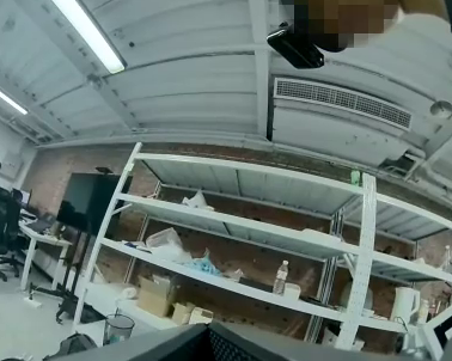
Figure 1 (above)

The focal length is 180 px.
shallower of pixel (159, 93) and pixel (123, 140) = pixel (159, 93)
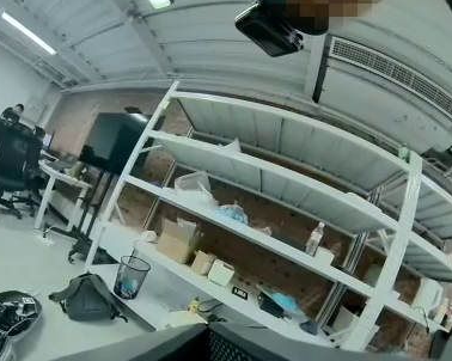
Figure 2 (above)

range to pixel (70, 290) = 0.76 metres
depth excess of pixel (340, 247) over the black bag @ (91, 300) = 0.58 metres
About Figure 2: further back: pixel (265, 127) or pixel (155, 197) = pixel (155, 197)
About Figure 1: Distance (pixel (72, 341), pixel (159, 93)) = 2.65 metres
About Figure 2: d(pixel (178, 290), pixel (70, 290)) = 0.95 metres
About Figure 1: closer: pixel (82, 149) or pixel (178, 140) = pixel (178, 140)
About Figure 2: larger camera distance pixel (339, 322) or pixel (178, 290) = pixel (178, 290)
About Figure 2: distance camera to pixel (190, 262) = 1.13 metres
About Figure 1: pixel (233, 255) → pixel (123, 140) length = 2.22 metres
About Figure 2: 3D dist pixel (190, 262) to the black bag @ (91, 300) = 0.74 metres
